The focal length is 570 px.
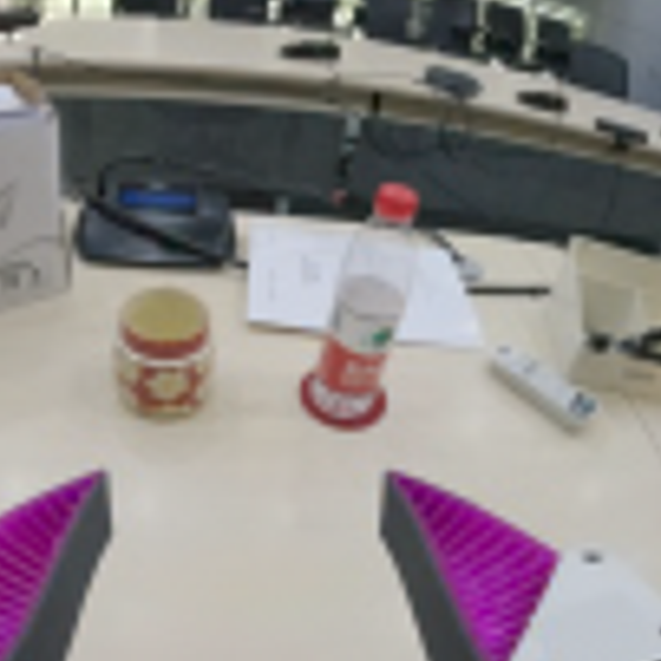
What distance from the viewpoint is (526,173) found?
2.043 m

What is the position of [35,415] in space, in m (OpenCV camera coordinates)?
(-0.265, 0.084, 0.471)

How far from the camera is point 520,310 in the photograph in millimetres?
774

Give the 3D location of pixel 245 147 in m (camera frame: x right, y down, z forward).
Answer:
(-0.306, -0.673, 2.016)

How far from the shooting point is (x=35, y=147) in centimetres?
48.2

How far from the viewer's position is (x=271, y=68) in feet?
5.530

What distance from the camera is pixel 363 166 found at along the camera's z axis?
6.709 ft

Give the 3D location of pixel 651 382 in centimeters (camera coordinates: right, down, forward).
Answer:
(41.5, 7.8, 64.9)

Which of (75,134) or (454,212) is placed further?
(454,212)

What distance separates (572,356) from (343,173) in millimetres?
1559

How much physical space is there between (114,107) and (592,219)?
193.3 cm

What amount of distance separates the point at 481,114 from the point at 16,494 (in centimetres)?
183.7

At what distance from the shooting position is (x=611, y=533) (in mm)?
489

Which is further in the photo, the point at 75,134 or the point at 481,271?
the point at 75,134

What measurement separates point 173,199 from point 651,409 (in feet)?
2.287

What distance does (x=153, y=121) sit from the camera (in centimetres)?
185.4

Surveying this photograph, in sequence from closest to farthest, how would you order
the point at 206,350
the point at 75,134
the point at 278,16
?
1. the point at 206,350
2. the point at 75,134
3. the point at 278,16

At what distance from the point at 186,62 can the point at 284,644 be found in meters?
1.683

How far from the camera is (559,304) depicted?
73.0 cm

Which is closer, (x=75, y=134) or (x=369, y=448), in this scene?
(x=369, y=448)

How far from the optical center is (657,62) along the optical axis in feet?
11.797

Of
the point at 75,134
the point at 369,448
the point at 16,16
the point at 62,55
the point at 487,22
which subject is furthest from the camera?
the point at 487,22

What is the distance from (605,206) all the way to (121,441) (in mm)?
2229
